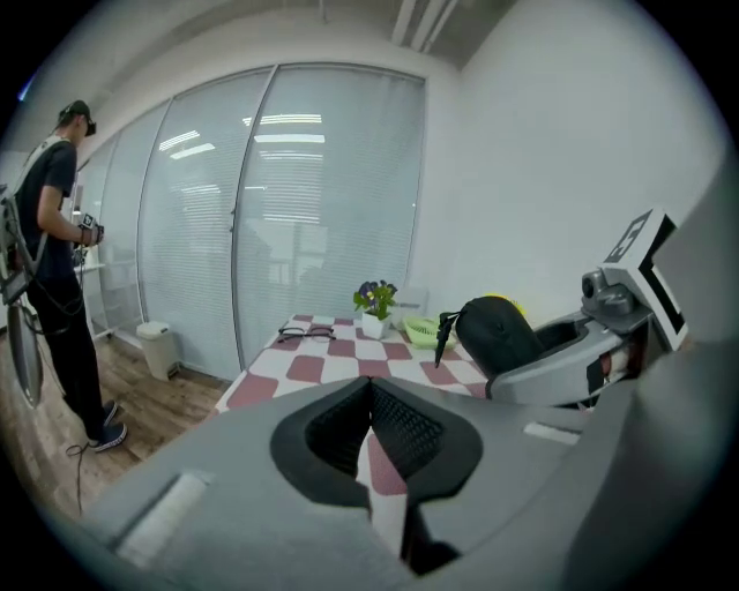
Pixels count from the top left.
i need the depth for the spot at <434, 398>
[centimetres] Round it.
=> From the viewpoint of this photo, the spot at <434, 398> is 7 cm away.
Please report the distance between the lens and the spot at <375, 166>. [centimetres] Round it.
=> The depth of the spot at <375, 166> is 86 cm.
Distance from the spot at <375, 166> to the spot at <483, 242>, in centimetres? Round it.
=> The straight-line distance between the spot at <483, 242> and the spot at <375, 166> is 71 cm.
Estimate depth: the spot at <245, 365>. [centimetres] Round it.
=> From the lens, the spot at <245, 365> is about 104 cm away.
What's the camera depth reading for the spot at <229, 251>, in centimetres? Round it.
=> Looking through the camera, the spot at <229, 251> is about 86 cm away.
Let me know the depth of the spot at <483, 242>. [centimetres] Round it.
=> From the look of it, the spot at <483, 242> is 72 cm from the camera.
